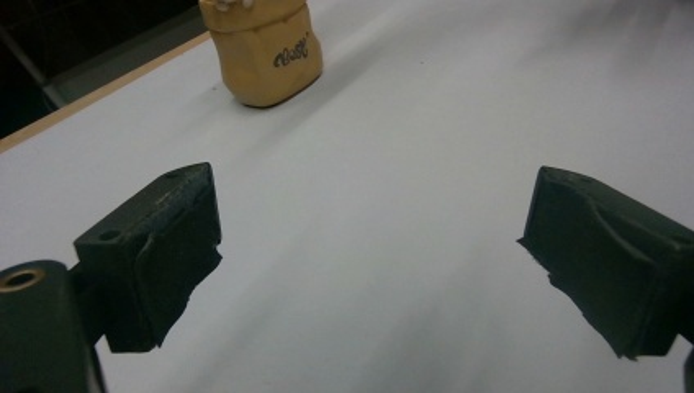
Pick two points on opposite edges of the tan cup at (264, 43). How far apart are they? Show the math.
Real span ~ 7.4 cm
Opposite edges: (219, 58), (311, 29)
Apparent span = sqrt((311 - 219)**2 + (58 - 29)**2) = 96 px
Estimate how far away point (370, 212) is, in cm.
18.6
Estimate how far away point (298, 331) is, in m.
0.146
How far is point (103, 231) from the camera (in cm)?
6.7
